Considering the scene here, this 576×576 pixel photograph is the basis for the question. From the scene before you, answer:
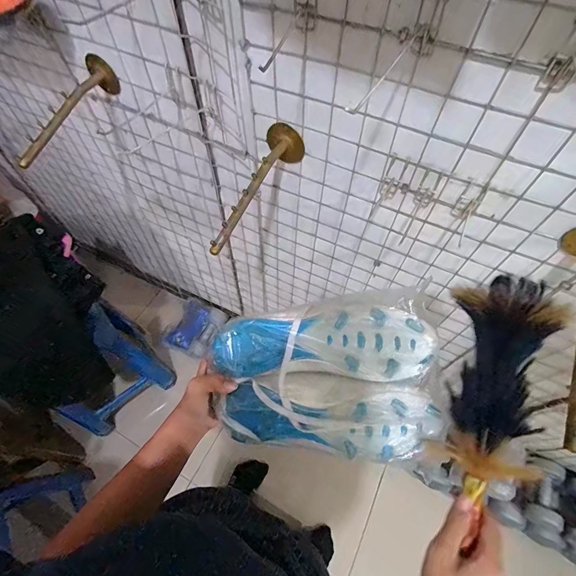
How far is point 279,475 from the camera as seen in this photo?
120.6 centimetres

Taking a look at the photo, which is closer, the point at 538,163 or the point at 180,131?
the point at 538,163

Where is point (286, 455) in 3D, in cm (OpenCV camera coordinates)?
(-0.6, 62.7, 123.3)

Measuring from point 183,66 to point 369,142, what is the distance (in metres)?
0.343

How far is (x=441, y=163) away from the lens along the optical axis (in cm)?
48.9

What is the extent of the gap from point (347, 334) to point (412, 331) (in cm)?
7.0

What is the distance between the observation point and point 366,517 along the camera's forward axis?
113.1 cm

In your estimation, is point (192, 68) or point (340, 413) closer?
point (340, 413)

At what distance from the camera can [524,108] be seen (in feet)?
1.279

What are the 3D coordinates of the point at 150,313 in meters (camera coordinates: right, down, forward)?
(-0.638, 0.120, 1.527)

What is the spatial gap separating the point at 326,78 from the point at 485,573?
594 millimetres

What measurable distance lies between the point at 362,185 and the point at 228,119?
27.4cm

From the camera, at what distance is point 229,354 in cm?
37.1

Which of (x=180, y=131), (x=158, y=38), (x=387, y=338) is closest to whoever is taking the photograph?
(x=387, y=338)

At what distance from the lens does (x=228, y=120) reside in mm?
607

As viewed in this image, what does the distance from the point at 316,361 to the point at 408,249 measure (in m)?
0.389

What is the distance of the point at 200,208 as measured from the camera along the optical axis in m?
0.899

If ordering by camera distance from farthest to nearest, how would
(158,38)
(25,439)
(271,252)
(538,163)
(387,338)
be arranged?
1. (25,439)
2. (271,252)
3. (158,38)
4. (538,163)
5. (387,338)

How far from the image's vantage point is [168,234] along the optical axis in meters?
1.106

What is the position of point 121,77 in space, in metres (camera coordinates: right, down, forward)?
(-0.330, -0.417, 0.651)

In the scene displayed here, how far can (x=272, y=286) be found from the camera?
1039mm

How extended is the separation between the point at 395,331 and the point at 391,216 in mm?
321

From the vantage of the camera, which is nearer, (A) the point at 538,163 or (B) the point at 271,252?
(A) the point at 538,163
